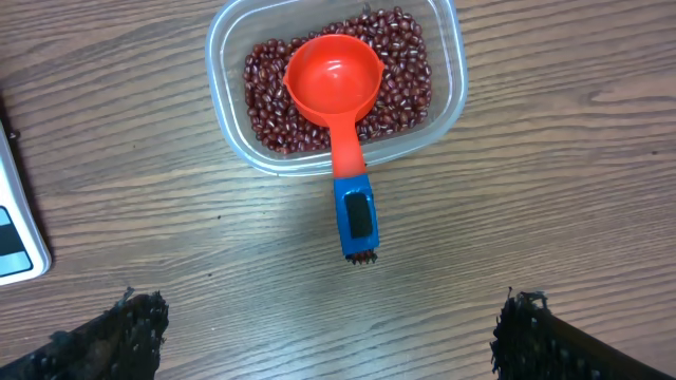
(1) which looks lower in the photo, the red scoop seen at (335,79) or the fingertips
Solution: the fingertips
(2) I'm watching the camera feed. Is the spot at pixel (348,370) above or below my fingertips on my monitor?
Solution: below
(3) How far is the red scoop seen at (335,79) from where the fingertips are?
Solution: approximately 19.3 centimeters
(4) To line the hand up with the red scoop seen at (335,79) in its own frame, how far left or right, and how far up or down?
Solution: left by 0.1 centimeters and up by 3.9 centimeters
